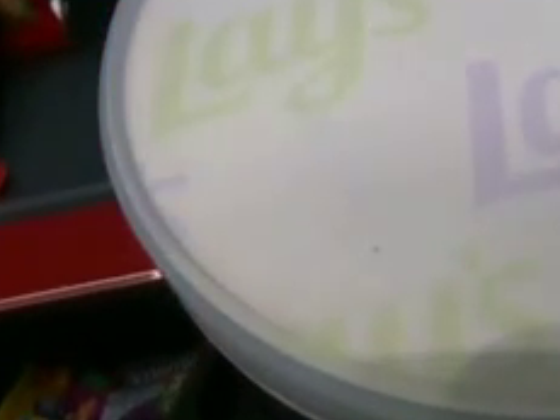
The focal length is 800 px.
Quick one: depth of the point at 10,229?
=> 39.0 centimetres.
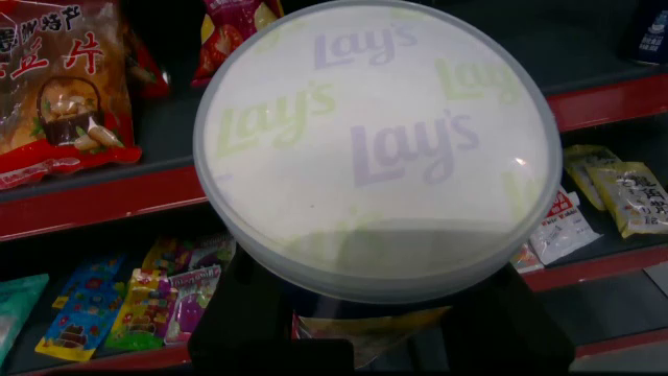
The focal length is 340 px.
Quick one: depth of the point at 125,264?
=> 78.3 centimetres.
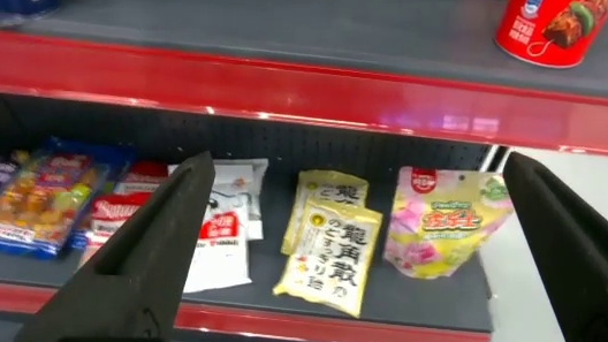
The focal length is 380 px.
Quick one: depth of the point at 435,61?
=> 26.3 centimetres.
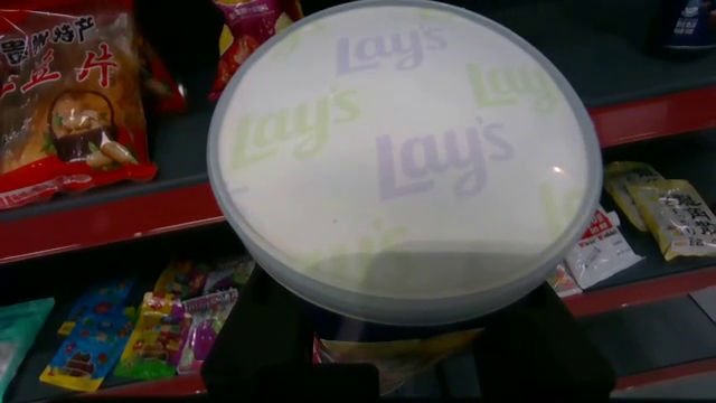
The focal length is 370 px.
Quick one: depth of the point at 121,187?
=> 36.0 centimetres.
